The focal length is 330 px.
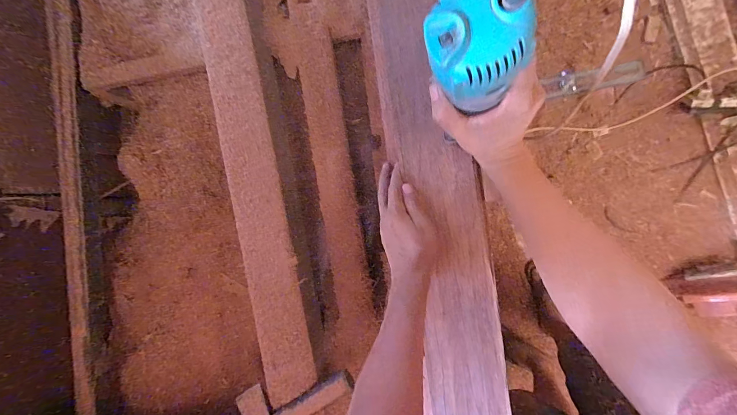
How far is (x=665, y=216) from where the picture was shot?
1.129m

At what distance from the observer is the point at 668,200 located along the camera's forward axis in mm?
1129

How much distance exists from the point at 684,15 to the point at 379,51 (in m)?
1.257

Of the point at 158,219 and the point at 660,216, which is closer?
the point at 158,219

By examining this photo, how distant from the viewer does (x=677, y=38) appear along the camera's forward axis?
42.39 inches

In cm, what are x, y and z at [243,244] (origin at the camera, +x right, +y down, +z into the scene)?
(-25.1, 7.5, 65.6)

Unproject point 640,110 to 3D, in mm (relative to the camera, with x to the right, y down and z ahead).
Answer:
(944, -338, 1134)

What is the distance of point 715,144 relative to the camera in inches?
42.65

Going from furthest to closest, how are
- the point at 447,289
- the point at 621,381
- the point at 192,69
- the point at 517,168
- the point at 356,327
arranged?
the point at 192,69, the point at 356,327, the point at 447,289, the point at 517,168, the point at 621,381

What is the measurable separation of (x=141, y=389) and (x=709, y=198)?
1826 mm

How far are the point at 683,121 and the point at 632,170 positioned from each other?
209 millimetres

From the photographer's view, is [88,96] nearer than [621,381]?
No

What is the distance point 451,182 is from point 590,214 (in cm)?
100.5

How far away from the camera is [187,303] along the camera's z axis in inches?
36.46

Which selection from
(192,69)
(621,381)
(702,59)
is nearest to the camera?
(621,381)

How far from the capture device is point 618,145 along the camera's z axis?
1.169 m

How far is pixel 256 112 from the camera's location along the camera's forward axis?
25.06 inches

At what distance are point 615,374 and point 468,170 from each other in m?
0.255

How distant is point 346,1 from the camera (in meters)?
0.659

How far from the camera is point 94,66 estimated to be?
34.41 inches

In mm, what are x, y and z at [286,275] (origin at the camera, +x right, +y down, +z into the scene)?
(-157, 129, 622)

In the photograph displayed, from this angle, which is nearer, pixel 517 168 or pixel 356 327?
pixel 517 168

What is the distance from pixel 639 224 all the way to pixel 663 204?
103mm
